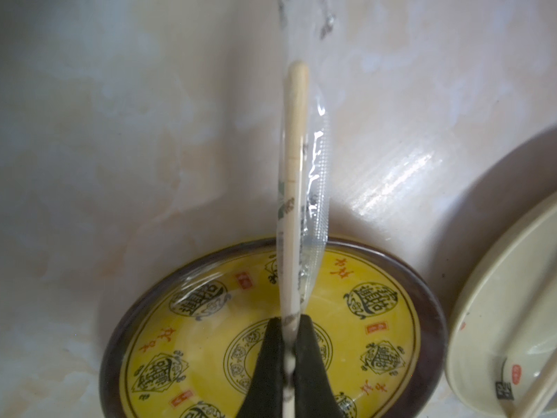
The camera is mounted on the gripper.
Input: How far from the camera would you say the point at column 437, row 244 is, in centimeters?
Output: 11
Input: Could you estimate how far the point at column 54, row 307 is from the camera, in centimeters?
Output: 10
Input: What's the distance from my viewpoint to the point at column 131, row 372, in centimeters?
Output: 10
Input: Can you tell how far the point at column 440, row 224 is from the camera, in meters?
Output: 0.10
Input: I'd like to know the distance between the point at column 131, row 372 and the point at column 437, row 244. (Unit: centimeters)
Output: 14
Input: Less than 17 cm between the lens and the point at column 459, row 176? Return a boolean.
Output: true
